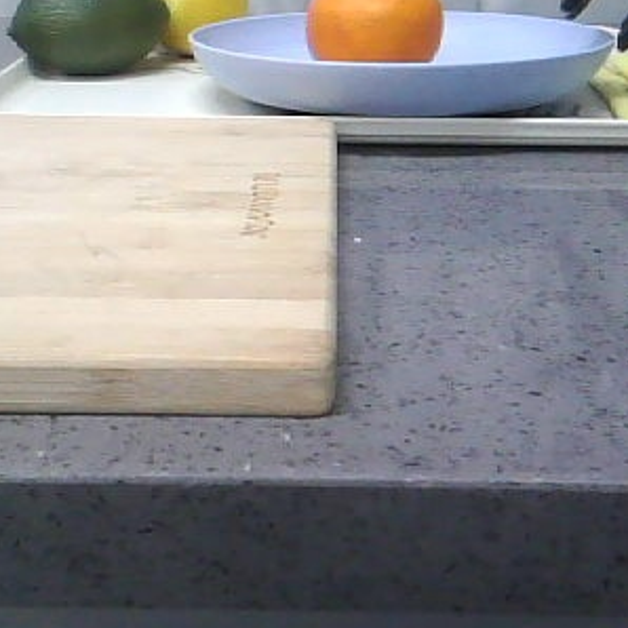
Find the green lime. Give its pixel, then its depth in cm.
(93, 17), 58.5 cm
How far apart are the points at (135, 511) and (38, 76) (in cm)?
42.4
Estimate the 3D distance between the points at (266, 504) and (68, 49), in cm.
41.5
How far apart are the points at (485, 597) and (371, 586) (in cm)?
2.8
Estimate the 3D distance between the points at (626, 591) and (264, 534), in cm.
9.0
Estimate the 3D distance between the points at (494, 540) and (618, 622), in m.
0.061
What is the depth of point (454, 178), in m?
0.486
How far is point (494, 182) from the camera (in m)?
0.485
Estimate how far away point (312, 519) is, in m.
0.247
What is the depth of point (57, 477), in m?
0.244
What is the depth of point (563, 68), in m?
0.477
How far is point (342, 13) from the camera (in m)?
0.531
